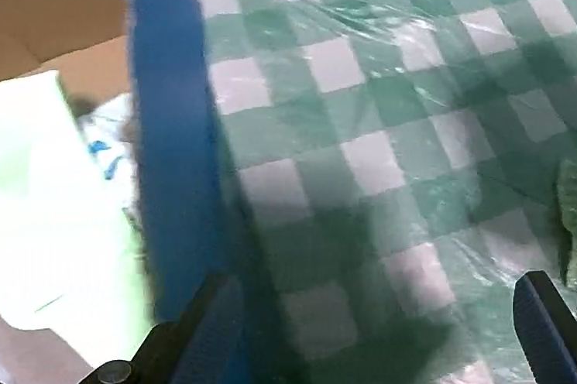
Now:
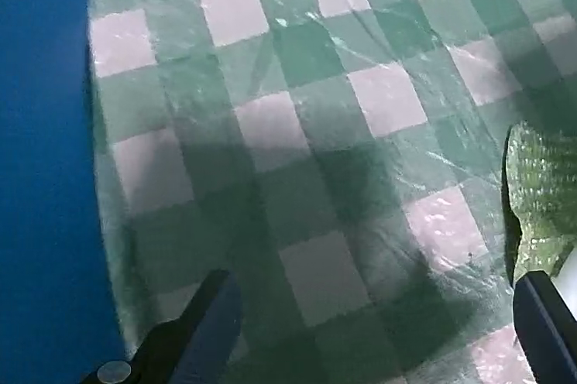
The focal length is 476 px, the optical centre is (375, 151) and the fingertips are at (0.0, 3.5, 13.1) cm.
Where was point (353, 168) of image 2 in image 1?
[437, 193]
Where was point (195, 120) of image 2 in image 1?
[309, 152]
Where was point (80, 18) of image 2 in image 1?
[200, 62]
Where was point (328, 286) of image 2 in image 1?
[420, 290]
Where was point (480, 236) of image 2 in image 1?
[539, 247]
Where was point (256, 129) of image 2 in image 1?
[359, 161]
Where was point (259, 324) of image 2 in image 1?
[365, 321]
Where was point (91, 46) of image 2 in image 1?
[211, 86]
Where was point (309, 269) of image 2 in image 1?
[406, 276]
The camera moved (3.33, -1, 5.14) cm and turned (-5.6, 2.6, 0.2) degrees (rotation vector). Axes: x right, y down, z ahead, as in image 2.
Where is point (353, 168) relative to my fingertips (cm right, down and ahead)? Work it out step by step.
In image 1: (437, 193)
Lens distortion: small
Without the rotation = (437, 193) rotated by (5.6, -2.6, -0.2) degrees = (415, 146)
Parallax in x = 415 - 353 = 62 px
Pixels from centre = 415 - 375 = 40 px
Depth = (focal length * move right - pixels from centre * move ahead) / parallax = (476 * 3.33 - 40 * 5.14) / 62 = (1585.08 - 205.6) / 62 = 1379.48 / 62 = 22.2 cm
Right of the camera = (x - centre x) * depth / focal length = (353 - 375) * 22.2 / 476 = -1.0 cm
Down from the camera = (y - centre y) * depth / focal length = (168 - 151) * 22.2 / 476 = 0.8 cm
Offset = (right, down, depth) - fingertips = (-1.0, 0.8, 22.2) - (0.0, 3.5, 13.1) = (-1.0, -2.7, 9.1) cm
Would the fingertips close on that exact spot? no
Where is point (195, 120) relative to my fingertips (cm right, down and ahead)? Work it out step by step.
In image 1: (309, 152)
Lens distortion: too large to triangulate
Depth: about 20.4 cm
Right of the camera: about -8.1 cm
Down from the camera: about -1.4 cm
Offset = (right, down, depth) - fingertips = (-8.1, -1.4, 20.4) - (0.0, 3.5, 13.1) = (-8.1, -4.9, 7.3) cm
Would the fingertips close on that exact spot? no
